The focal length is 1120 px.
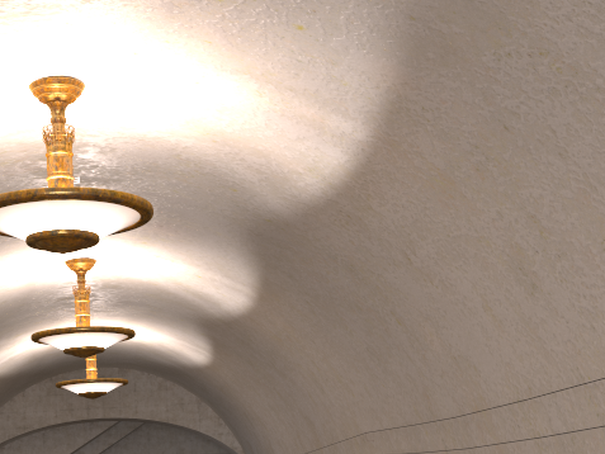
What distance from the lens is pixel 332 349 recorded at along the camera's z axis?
33.8ft

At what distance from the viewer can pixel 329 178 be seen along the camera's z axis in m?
6.92

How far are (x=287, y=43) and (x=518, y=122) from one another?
1185 millimetres

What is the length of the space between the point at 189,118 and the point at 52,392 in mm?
14097

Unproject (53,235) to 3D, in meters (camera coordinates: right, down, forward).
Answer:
(-1.32, 0.04, 5.92)

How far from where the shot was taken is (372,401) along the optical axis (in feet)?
33.3

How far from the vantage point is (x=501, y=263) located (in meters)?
6.13

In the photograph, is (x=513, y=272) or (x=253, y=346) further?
(x=253, y=346)

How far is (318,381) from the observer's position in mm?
11623

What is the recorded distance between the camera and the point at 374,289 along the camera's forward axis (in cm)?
814

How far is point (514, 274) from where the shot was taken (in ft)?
20.0

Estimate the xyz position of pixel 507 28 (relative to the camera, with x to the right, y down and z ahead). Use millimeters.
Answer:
(786, -758, 4467)

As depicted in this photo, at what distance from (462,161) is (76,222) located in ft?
6.61

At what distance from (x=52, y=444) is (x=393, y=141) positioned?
16.1 meters

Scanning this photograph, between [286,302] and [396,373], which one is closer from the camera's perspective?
[396,373]

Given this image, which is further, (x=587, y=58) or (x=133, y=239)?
(x=133, y=239)

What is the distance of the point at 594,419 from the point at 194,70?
110 inches

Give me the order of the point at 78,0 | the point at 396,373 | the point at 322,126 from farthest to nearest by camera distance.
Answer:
the point at 396,373
the point at 322,126
the point at 78,0

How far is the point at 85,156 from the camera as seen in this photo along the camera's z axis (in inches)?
301

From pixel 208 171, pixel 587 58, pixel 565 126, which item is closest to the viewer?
pixel 587 58

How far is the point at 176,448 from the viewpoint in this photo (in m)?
22.4

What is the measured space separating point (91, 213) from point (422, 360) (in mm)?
3267

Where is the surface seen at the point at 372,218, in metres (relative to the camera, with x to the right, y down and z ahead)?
(0.43, -0.05, 7.08)
